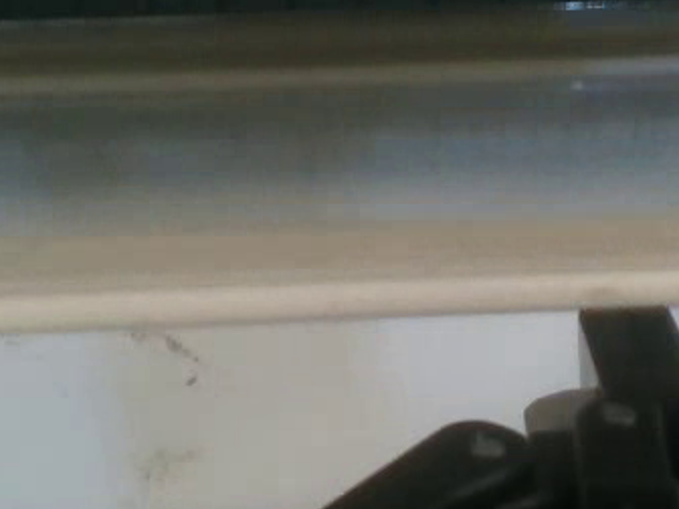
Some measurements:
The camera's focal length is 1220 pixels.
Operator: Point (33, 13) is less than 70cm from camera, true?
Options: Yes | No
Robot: Yes
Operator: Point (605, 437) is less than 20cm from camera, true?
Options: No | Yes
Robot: Yes
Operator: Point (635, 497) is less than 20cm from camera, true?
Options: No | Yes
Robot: Yes
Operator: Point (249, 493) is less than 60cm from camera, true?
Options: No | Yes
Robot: Yes
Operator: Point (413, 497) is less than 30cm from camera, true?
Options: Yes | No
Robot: Yes
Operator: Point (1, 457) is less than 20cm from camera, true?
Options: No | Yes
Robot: No
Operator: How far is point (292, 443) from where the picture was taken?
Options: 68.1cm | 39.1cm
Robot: 39.1cm
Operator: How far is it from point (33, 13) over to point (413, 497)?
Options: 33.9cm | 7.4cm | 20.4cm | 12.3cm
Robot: 33.9cm
